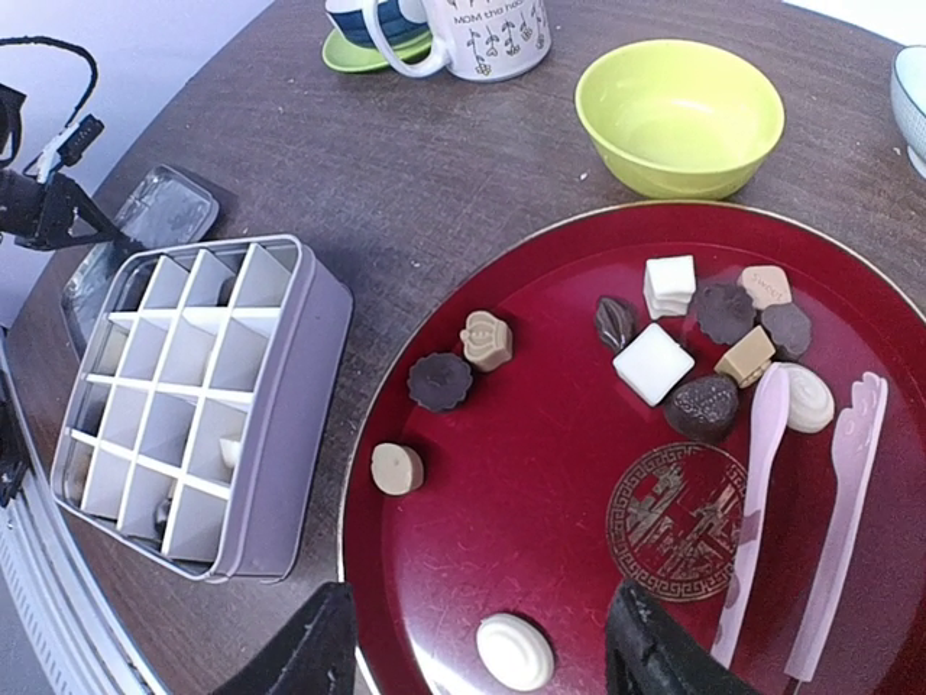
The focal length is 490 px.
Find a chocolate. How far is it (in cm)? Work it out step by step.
Position in the image: (439, 377)
Edge pixels: (419, 402), (462, 359)
Size in pixels = √((462 - 419)² + (402 - 359)²) = 61 px
Physical size ≈ 2.8 cm
Depth = focal length · physical size / size in pixels = 490 · 2.8 / 61 = 22.5 cm
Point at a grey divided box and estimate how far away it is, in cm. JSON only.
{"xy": [223, 377], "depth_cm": 23.5}
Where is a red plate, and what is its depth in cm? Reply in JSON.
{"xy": [510, 529], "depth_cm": 20.7}
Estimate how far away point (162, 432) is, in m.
0.241
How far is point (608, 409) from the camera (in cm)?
21.6
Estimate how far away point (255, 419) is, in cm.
20.6
